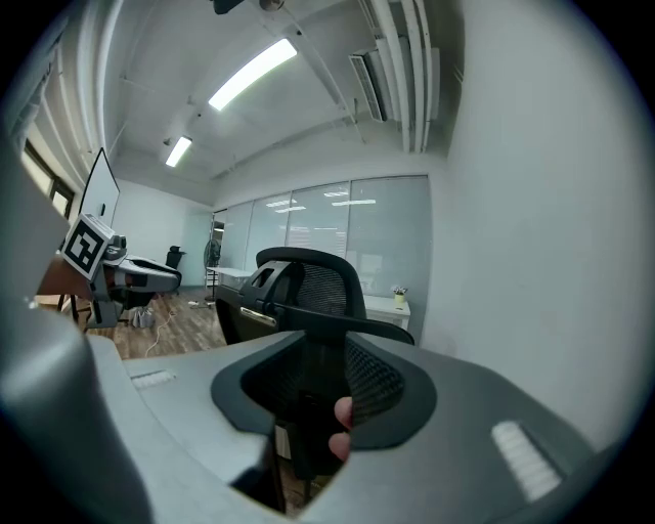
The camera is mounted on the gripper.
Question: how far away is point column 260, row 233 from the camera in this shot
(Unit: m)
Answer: 2.87 m

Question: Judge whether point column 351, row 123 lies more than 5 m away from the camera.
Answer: No

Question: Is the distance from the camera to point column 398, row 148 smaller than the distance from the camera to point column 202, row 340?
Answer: No

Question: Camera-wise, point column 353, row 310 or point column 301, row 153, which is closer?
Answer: Point column 353, row 310

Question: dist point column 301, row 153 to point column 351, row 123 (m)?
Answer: 1.04 m

